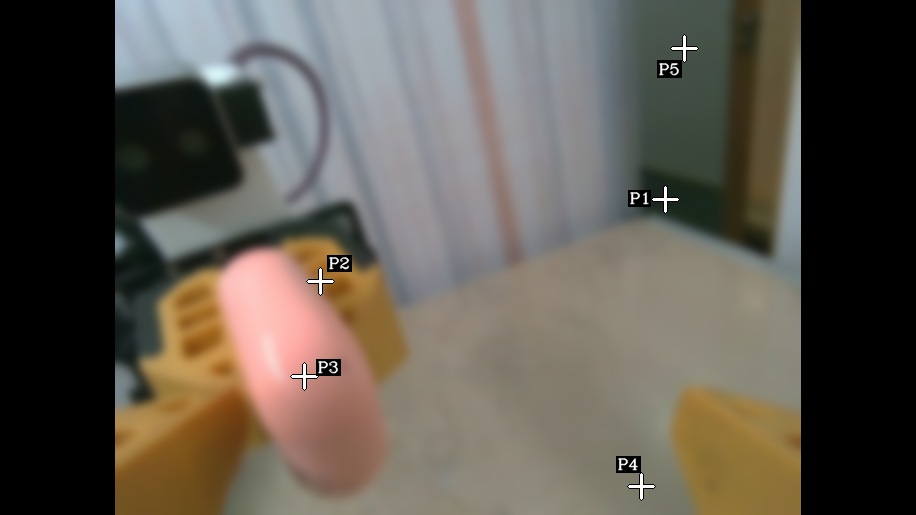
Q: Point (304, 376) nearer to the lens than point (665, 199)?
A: Yes.
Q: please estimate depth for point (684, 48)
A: About 2486 mm.
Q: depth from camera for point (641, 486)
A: About 355 mm.
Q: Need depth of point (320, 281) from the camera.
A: 132 mm, roughly.
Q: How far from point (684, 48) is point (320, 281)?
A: I get 3006 mm.
